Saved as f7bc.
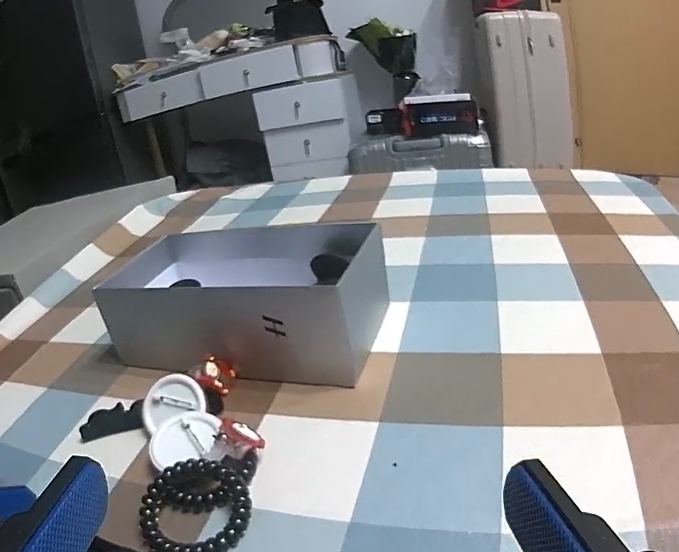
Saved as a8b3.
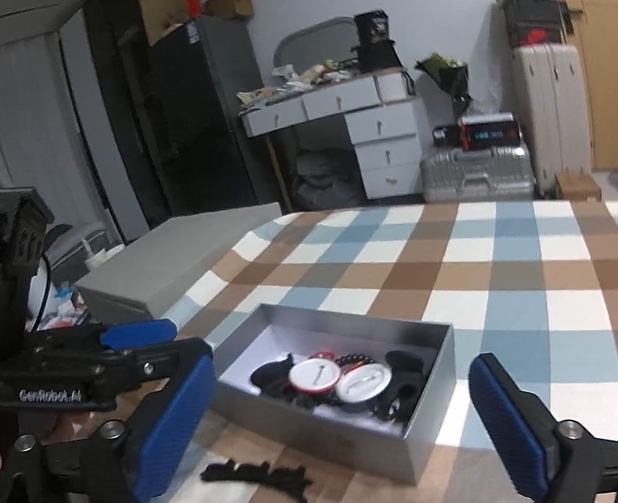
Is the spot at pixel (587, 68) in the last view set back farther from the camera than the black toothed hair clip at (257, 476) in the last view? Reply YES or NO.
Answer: YES
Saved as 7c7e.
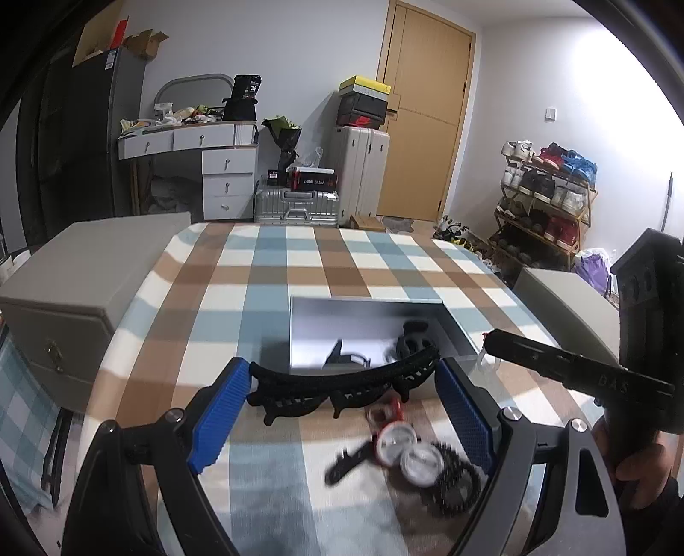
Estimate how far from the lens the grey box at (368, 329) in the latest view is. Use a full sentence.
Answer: The z-distance from the camera to the grey box at (368, 329) in the latest view is 31 centimetres.
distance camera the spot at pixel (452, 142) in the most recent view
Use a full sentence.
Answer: The spot at pixel (452, 142) in the most recent view lies at roughly 203 centimetres from the camera.
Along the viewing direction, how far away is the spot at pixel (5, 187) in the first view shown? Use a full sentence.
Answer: The range from the camera to the spot at pixel (5, 187) in the first view shown is 213 centimetres.
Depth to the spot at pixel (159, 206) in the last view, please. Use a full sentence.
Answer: The z-distance from the camera to the spot at pixel (159, 206) in the last view is 141 centimetres.
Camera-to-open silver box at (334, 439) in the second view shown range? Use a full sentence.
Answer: Looking through the camera, the open silver box at (334, 439) in the second view shown is about 19 centimetres away.
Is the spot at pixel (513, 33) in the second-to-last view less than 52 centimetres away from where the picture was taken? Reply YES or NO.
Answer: NO
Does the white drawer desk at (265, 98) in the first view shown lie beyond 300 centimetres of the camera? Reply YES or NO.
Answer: NO
